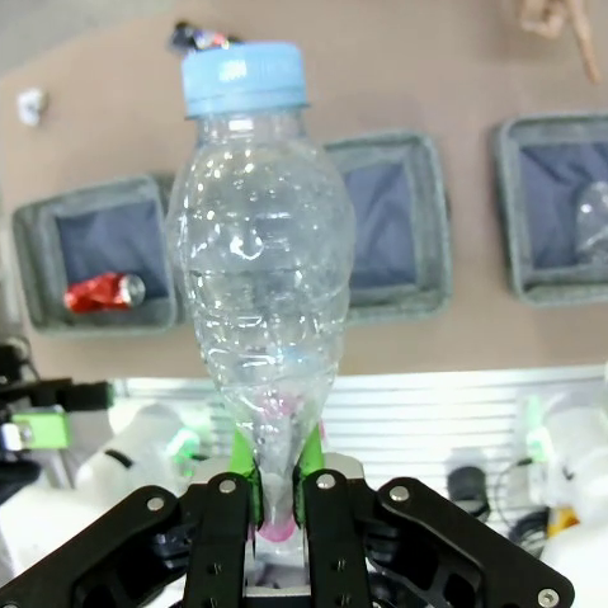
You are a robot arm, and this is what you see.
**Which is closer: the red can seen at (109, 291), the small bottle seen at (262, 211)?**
The small bottle.

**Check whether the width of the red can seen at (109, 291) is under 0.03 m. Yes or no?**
No.

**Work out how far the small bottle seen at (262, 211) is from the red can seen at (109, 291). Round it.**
63 cm.

